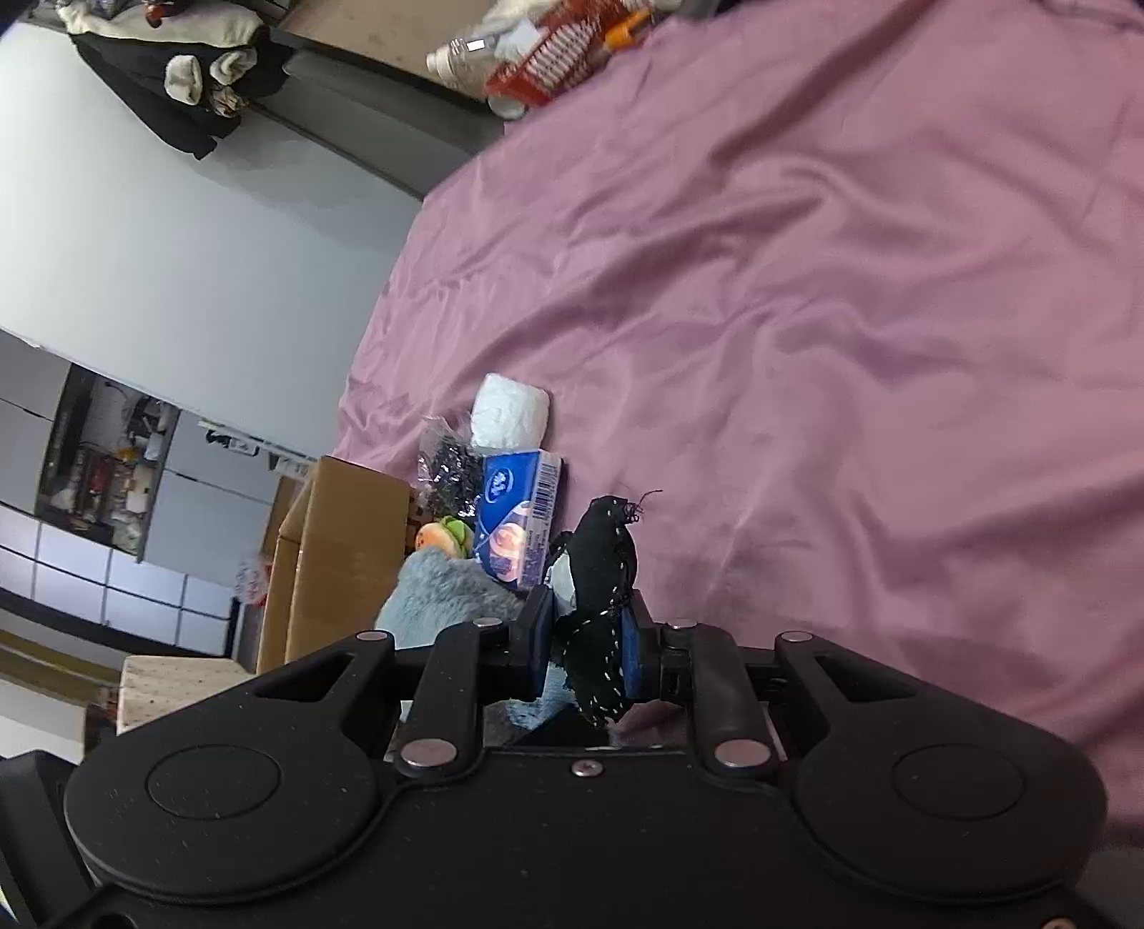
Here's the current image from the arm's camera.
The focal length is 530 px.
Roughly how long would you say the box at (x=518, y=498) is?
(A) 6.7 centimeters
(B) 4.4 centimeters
A

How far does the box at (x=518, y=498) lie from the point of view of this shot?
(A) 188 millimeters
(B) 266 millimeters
B

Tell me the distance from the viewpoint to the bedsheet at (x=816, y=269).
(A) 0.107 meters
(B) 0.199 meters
B

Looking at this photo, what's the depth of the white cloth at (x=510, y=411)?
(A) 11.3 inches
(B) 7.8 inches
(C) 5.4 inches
A

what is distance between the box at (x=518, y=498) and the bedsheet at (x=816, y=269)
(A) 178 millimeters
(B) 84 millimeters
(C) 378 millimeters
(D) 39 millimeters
A

